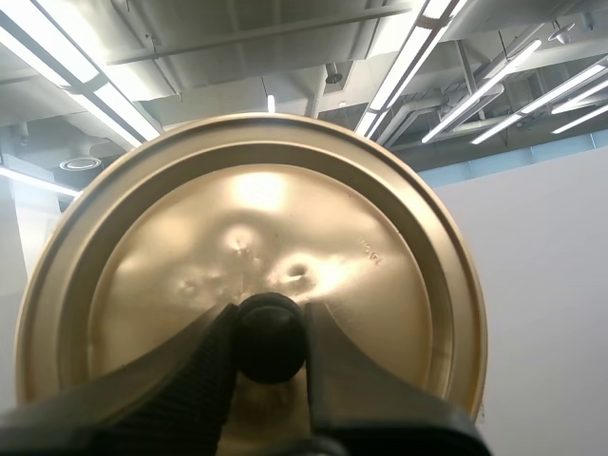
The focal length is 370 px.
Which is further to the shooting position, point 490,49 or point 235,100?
point 490,49

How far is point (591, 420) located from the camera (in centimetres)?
47.6

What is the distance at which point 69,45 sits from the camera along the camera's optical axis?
1.641 m

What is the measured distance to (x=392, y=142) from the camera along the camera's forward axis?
488.7 centimetres

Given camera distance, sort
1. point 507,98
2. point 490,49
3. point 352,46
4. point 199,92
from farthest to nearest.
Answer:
point 507,98
point 490,49
point 199,92
point 352,46

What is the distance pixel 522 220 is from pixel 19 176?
12.853 ft

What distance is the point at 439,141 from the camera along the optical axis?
15.997 feet

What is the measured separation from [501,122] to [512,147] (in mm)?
502

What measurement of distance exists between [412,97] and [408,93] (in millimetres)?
196

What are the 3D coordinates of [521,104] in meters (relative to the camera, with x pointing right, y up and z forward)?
(2.579, 1.512, 4.493)

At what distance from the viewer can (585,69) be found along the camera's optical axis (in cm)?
367.5

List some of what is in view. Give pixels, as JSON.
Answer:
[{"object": "lid", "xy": [286, 210]}]

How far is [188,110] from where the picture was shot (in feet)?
10.297

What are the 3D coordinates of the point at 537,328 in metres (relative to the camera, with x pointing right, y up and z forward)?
(0.298, -0.133, 0.481)

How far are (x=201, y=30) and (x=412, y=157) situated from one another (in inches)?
138.61

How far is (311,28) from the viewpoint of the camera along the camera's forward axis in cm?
204.0

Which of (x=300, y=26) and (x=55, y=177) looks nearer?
(x=300, y=26)

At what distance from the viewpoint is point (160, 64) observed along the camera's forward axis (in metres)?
2.115
